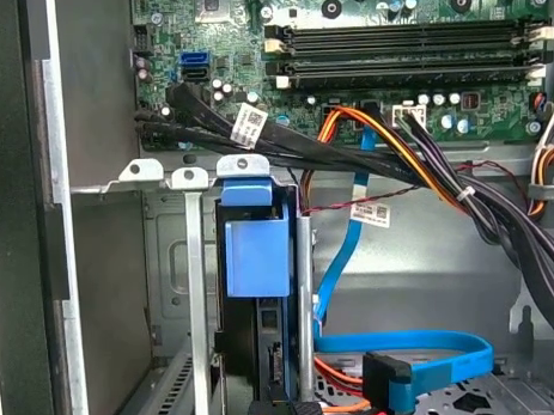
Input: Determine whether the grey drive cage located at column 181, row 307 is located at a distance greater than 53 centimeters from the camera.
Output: No
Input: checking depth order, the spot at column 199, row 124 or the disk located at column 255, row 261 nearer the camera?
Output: The disk located at column 255, row 261
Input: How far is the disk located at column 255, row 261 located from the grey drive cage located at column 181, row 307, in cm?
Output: Approx. 17.2 centimeters
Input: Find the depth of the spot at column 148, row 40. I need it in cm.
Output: Approx. 29.1 centimeters
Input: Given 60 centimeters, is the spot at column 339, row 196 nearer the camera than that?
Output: Yes
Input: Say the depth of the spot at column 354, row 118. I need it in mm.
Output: Approx. 262 millimeters
